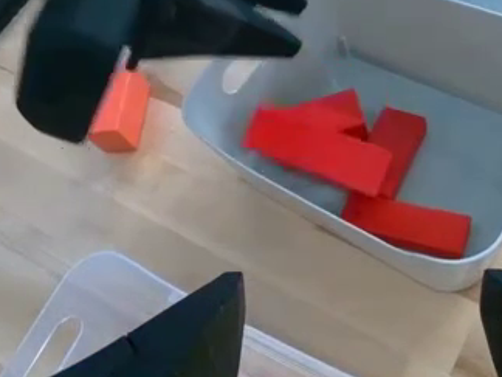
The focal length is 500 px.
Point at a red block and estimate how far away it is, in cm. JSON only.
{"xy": [423, 228], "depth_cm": 30.0}
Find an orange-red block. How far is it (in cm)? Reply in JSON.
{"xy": [398, 126], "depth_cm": 33.7}
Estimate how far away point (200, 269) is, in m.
0.34
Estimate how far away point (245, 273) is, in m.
0.33
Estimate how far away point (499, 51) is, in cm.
29.6
